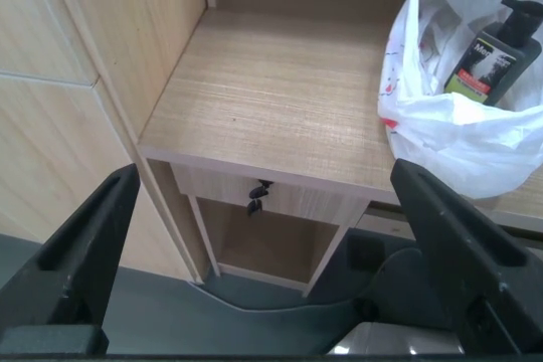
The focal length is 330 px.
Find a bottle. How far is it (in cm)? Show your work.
Location: (502, 51)
Endpoints: (476, 35), (523, 70)
Size in pixels = sqrt((523 - 476)**2 + (70 - 35)**2) = 59 px
Physical size ~ 6.3 cm
Distance = focal length * physical size / size in pixels = 330 * 6.3 / 59 = 35.2 cm
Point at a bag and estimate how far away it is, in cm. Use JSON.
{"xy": [482, 145], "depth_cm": 29.7}
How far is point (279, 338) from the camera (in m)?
0.932
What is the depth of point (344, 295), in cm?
98.0
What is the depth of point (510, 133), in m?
0.280
